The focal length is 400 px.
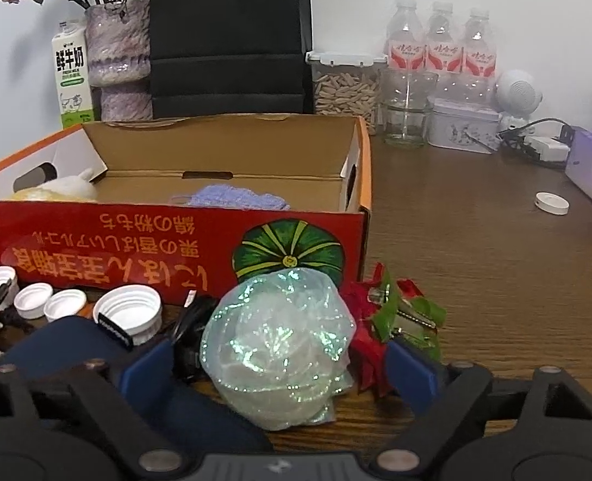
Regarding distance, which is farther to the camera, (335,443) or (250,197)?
(250,197)

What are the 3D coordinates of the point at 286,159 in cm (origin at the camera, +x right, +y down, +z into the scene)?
(-1.0, -8.6, 42.4)

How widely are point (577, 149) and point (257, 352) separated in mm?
523

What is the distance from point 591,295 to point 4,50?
1175 millimetres

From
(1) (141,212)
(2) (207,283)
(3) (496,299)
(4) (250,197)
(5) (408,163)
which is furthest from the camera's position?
(5) (408,163)

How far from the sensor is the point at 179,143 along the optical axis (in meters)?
0.433

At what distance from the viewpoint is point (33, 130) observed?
819 mm

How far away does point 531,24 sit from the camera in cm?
55.4

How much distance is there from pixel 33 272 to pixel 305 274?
211mm

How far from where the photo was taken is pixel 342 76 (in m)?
0.569

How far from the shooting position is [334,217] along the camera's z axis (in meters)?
0.197

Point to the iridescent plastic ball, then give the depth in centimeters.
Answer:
(277, 351), 14.4 centimeters

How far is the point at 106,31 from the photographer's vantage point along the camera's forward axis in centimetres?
56.5

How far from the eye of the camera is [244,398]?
0.478 feet

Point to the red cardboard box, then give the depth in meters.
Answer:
[150, 244], 0.221 meters

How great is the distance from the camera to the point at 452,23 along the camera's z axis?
0.578 metres

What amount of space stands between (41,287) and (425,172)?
420 millimetres

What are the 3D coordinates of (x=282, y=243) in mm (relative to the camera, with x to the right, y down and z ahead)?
(-7, 2, 208)
